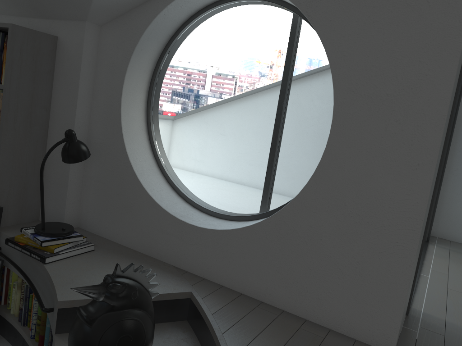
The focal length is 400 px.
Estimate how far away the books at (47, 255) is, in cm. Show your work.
Endpoints: (5, 244), (94, 249)
Real span: about 56.6 cm
Apparent span = sqrt((94 - 5)^2 + (249 - 244)^2) = 89 px
Depth = focal length * real span / apparent span = 400 * 56.6 / 89 = 254.4 cm
